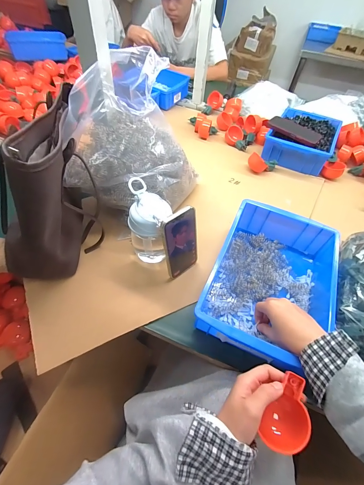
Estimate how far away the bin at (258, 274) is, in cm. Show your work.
Opposite edges: (308, 218), (249, 352)
Real size across the line of sight: about 27.8 cm
Size in the image = sqrt((308 - 249)^2 + (352 - 218)^2) = 146 px
Focal length: about 240 px
Depth = focal length * real size / size in the image = 240 * 27.8 / 146 = 45.7 cm
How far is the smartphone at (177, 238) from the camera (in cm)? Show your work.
Opposite edges: (177, 211), (183, 273)
Real size across the line of sight: about 11.8 cm
Size in the image = sqrt((183 - 177)^2 + (273 - 211)^2) = 62 px
Depth = focal length * real size / size in the image = 240 * 11.8 / 62 = 45.7 cm
